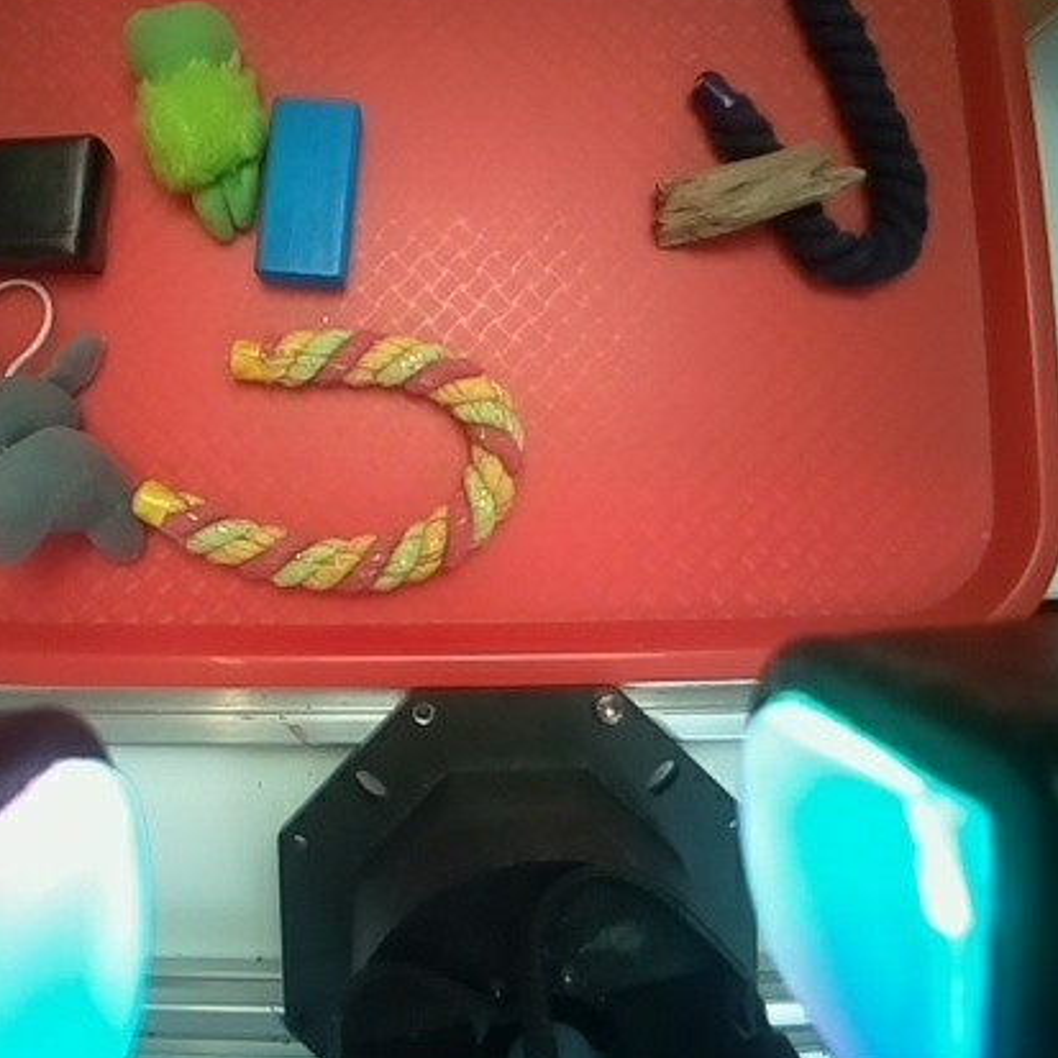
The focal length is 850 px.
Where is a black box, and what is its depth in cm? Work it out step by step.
Position in the image: (26, 201)
Edges: (29, 139), (29, 272)
Apparent size = 272 − 139 = 133 px
Actual size ≈ 4.2 cm
Distance from the camera = focal length × actual size / apparent size = 850 × 4.2 / 133 = 26.8 cm
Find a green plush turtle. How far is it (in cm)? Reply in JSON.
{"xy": [193, 108], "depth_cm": 25.5}
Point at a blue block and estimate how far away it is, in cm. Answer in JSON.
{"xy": [306, 190], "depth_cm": 26.7}
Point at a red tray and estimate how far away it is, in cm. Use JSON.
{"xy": [441, 646], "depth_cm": 26.2}
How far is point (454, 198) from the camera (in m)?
0.28
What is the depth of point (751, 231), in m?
0.29
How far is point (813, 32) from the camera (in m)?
0.29
